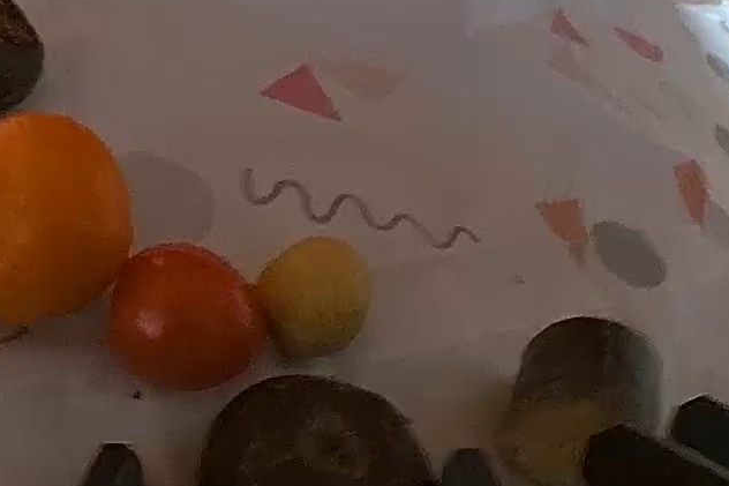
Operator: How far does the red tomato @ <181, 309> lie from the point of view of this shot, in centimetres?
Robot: ~13.0cm
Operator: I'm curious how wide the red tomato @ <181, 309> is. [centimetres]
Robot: ~2.9cm
